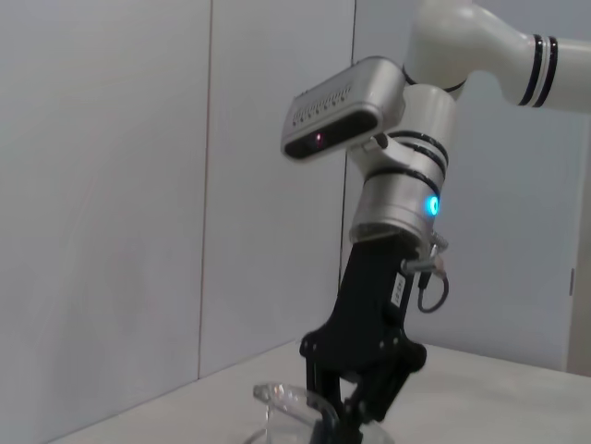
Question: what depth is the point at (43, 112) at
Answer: 52.0 cm

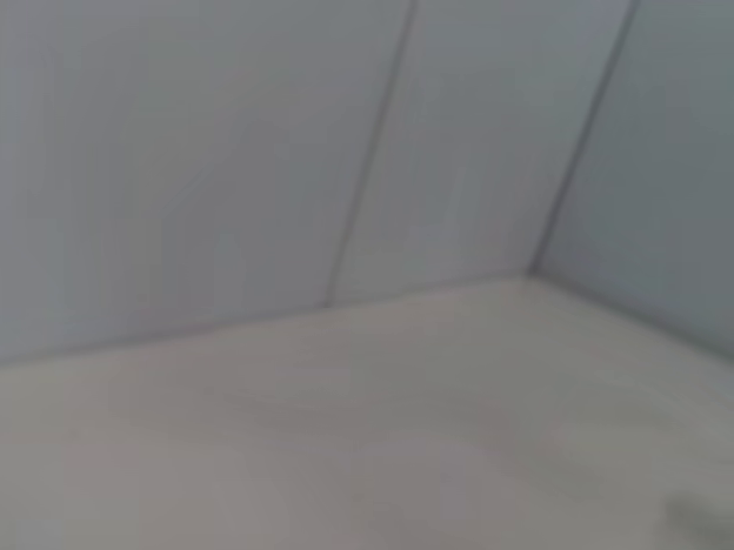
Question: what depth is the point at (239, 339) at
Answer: 47.7 cm

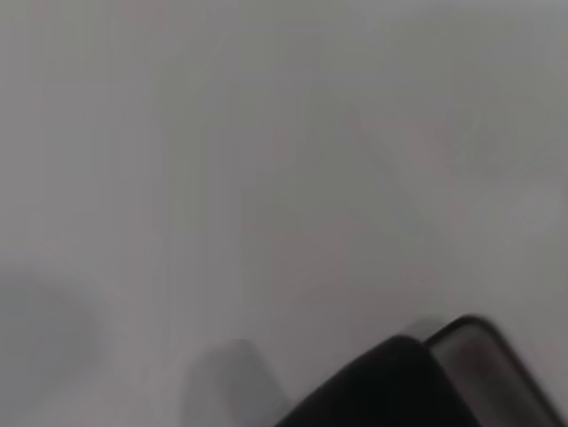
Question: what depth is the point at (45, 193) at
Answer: 26.8 cm

